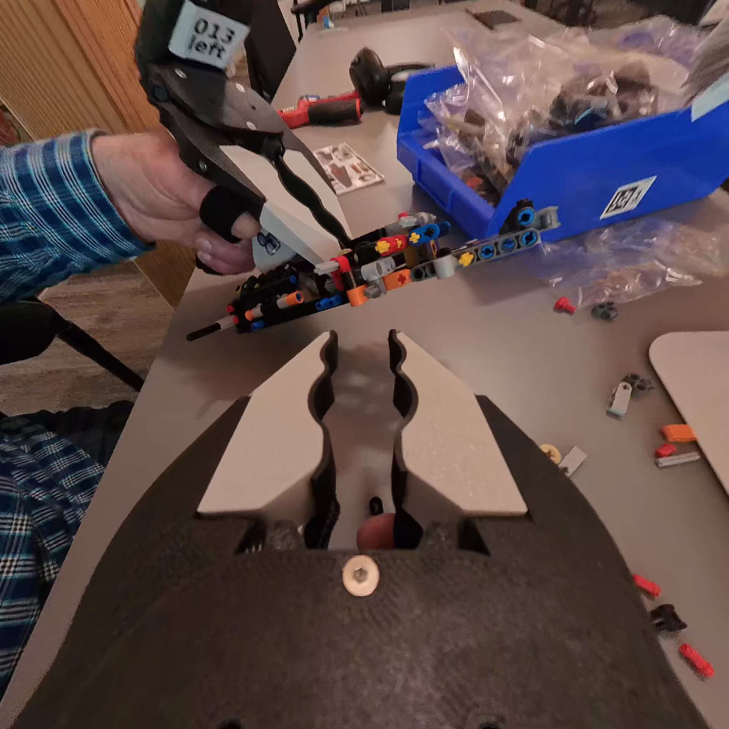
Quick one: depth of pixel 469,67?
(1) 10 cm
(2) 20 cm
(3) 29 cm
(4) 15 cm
3
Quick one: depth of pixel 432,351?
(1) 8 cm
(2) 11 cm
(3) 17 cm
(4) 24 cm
4
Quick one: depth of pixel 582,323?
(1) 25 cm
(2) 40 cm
1
